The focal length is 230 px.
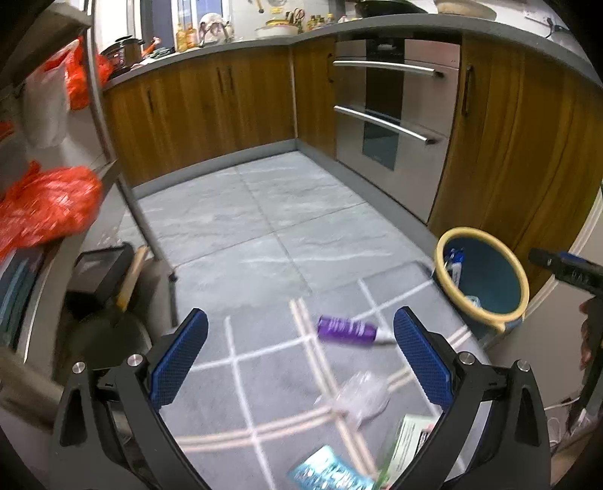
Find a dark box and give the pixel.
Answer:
[98,271]

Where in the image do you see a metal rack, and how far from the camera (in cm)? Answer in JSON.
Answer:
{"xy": [109, 151], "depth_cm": 40.1}

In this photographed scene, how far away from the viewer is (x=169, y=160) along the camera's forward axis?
116.4 cm

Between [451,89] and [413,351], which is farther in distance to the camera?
[451,89]

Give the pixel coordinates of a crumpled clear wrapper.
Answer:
(362, 394)

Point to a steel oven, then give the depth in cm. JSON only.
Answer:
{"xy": [392, 113], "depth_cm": 64.8}

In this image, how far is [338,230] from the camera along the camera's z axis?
88.5 cm

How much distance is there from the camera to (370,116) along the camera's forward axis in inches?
27.65

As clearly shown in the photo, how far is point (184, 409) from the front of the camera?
0.250 m

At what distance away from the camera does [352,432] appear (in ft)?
0.756

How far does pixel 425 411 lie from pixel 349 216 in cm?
80.2

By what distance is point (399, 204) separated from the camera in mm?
811

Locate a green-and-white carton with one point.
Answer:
[409, 437]

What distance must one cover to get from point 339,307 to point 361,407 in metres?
0.181

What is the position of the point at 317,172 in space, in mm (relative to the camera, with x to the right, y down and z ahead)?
(104, -415, 1250)

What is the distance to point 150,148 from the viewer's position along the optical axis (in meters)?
1.059

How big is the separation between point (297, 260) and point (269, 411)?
0.556 m

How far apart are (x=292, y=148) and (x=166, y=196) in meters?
0.881

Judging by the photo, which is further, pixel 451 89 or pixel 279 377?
pixel 451 89

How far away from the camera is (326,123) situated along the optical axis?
1.049 metres

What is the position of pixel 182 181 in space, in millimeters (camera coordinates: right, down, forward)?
(-732, -411, 1295)

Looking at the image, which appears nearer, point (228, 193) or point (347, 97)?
point (347, 97)

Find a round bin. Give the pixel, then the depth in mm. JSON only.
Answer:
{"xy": [444, 241], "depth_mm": 431}
